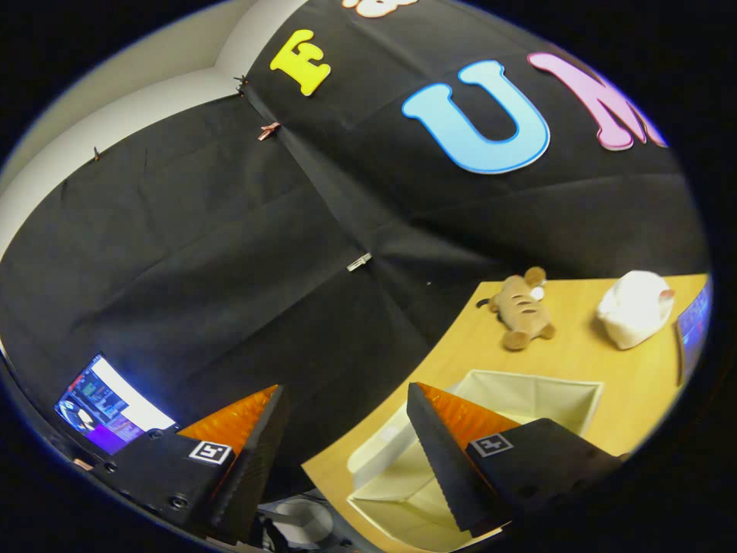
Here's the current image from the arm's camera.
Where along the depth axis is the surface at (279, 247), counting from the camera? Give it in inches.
The depth is 33.0 inches.
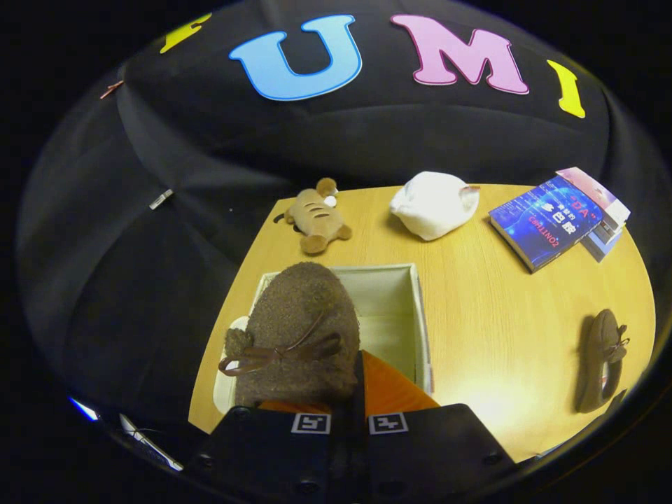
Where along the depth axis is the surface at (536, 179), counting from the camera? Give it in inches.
The depth is 19.7 inches.
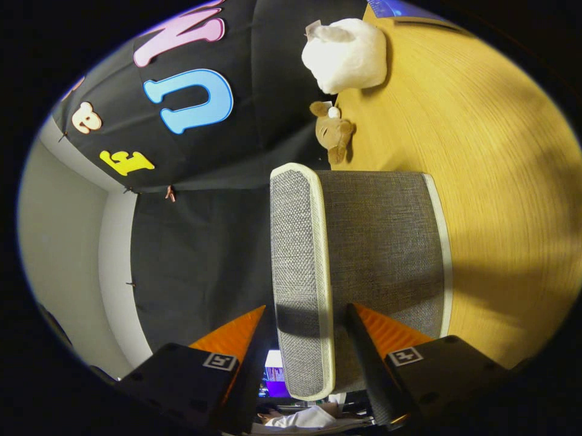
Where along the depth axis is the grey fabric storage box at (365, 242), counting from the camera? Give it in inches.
The depth is 6.2 inches.
